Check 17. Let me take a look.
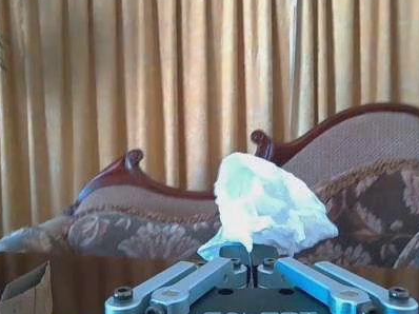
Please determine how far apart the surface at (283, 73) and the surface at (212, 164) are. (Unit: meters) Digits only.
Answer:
0.63
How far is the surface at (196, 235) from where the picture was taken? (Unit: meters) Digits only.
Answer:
1.55
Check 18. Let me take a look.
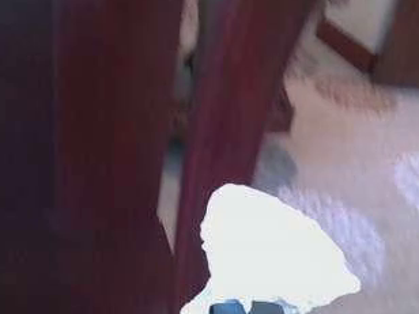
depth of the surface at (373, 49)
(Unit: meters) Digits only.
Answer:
1.88
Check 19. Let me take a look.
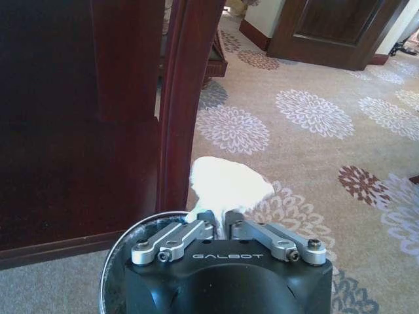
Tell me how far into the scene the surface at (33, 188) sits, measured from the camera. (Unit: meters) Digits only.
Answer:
0.59
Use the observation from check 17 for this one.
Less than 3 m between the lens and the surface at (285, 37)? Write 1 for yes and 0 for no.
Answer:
1
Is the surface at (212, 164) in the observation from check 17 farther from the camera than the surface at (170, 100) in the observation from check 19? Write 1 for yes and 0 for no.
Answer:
1
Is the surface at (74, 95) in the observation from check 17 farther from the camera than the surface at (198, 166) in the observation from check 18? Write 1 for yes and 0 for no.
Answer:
1
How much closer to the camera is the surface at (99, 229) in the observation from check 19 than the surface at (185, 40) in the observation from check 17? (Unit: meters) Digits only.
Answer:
1.71
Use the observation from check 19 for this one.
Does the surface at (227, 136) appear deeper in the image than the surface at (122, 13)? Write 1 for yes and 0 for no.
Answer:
1
